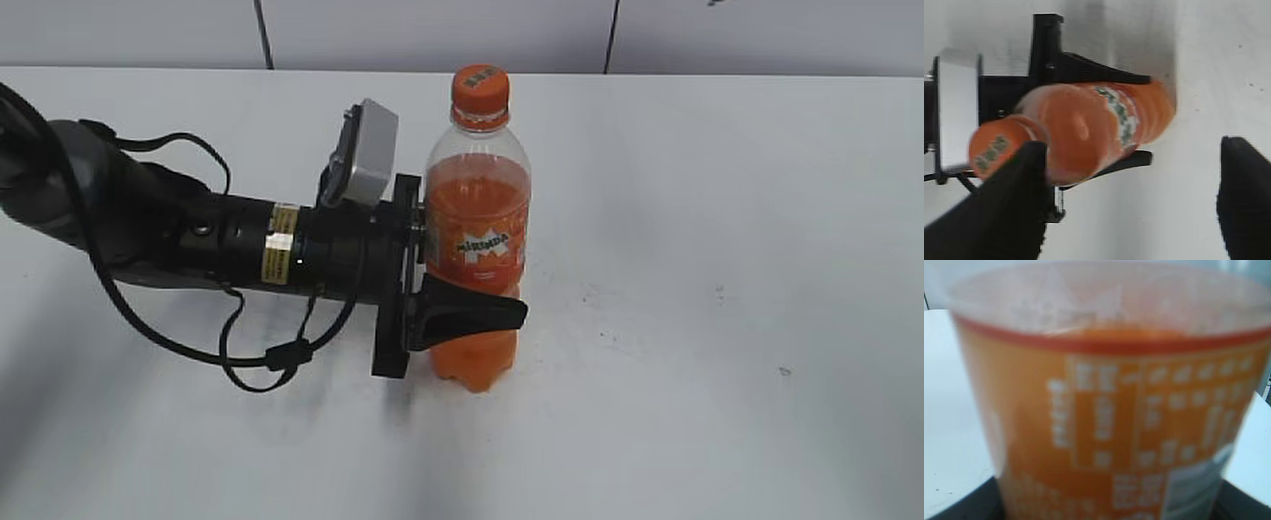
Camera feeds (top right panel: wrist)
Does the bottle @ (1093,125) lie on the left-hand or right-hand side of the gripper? Left
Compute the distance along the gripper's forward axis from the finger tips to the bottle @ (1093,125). 10.7 cm
